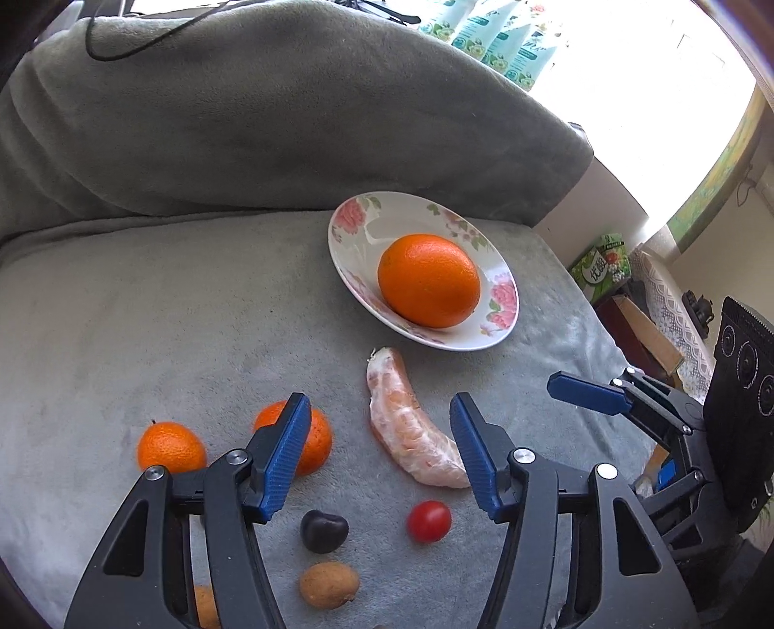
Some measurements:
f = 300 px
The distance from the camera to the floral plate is 26.1 cm.
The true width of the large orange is 7.5 cm.
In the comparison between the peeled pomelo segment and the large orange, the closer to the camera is the peeled pomelo segment.
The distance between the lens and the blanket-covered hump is 17.2 cm.
